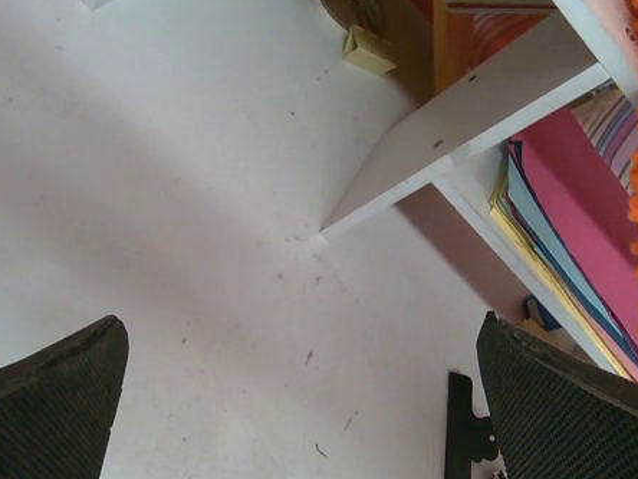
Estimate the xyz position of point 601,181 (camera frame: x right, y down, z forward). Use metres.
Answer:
(0.247, -0.050, 0.497)

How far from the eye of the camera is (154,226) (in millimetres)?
373

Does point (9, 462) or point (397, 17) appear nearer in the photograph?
point (9, 462)

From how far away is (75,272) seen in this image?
13.01 inches

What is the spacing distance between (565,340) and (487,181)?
0.29 metres

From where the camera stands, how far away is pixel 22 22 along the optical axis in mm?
370

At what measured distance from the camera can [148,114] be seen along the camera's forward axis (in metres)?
0.40

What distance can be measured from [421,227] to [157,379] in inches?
11.67

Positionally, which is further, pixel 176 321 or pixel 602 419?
pixel 176 321

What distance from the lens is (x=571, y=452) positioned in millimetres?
94

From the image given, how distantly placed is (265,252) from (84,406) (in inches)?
11.86

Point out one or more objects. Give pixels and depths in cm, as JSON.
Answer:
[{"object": "worktop", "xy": [137, 203], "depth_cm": 37.1}]

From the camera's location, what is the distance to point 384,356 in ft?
1.48

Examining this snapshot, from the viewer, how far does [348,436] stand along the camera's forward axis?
40.3 cm

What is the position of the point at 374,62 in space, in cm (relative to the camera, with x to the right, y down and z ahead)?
(5.5, -17.6, 57.2)

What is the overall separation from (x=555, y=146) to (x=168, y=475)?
0.38 meters

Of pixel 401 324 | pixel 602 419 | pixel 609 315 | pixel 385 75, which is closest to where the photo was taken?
pixel 602 419

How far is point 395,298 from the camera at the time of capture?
1.584 ft
